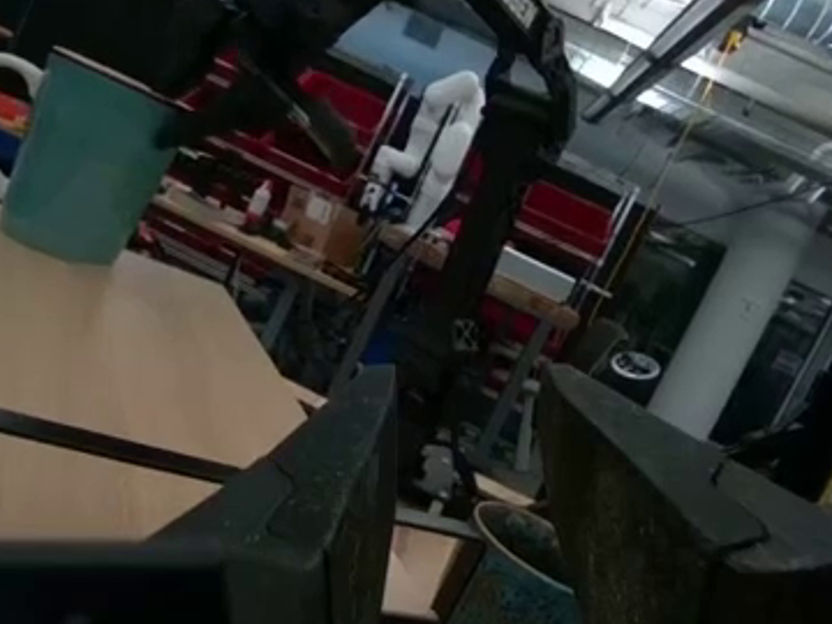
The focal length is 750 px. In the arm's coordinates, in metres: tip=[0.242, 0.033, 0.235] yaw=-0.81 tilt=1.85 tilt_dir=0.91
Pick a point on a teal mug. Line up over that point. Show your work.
Teal mug: at (82, 153)
Going straight down, the gripper lands: below the image
Offset right in the image ≈ -0.228 m
Offset up in the image ≈ 0.351 m
Image right, in the arm's axes = (cos(yaw), sin(yaw)) = (cos(-0.81), sin(-0.81)) = (0.689, -0.724)
Image up, in the arm's axes = (-sin(yaw), cos(yaw)) = (0.724, 0.689)
Move = offset right * image right + offset up * image up = -0.228 * (0.689, -0.724) + 0.351 * (0.724, 0.689) = (0.097, 0.407) m
New position = tip + move = (0.242, 0.033) + (0.097, 0.407) = (0.339, 0.440) m
Length of the move = sqrt(0.097^2 + 0.407^2) = 0.418 m
Lined up before the move (within 0.02 m)? 0.418 >= 0.02, so no
